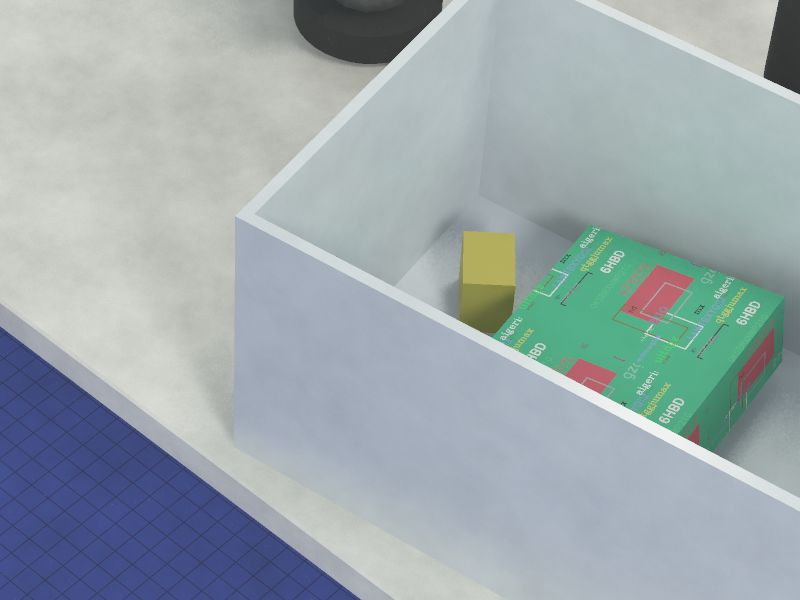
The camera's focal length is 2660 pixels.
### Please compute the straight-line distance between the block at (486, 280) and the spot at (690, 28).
Roughly 0.37 m.

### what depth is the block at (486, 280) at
Roughly 1.80 m.

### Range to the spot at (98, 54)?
Roughly 2.01 m.

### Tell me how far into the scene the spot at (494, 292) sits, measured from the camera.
Roughly 1.81 m.

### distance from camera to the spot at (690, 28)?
Roughly 2.06 m.

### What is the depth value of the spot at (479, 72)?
Roughly 1.82 m.

